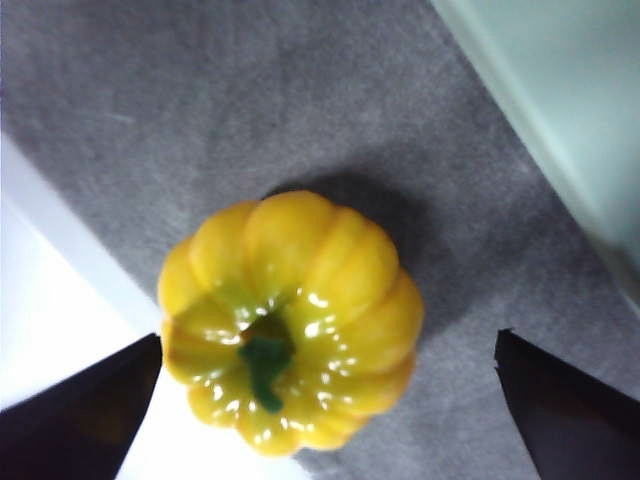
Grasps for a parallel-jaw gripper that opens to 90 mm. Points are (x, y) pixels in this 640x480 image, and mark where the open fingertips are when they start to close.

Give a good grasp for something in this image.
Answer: [[155, 268], [423, 371]]

